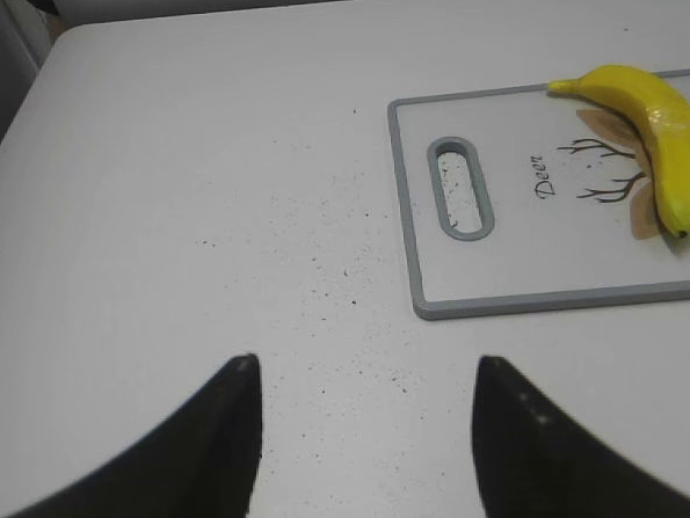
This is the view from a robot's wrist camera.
* **farther item, the spot at pixel x=494, y=73 vs the spot at pixel x=172, y=247:** The spot at pixel x=494, y=73
* **the spot at pixel x=145, y=210 depth estimate:** 0.465 metres
* **point-to-point distance the spot at pixel x=145, y=210–the spot at pixel x=494, y=73:** 0.335 metres
* **deeper object, the spot at pixel x=196, y=312 vs the spot at pixel x=402, y=96:** The spot at pixel x=402, y=96
* **the spot at pixel x=442, y=82 distance from the spot at pixel x=196, y=312:** 0.307 metres
* **the spot at pixel x=442, y=82 camera range:** 0.527 metres
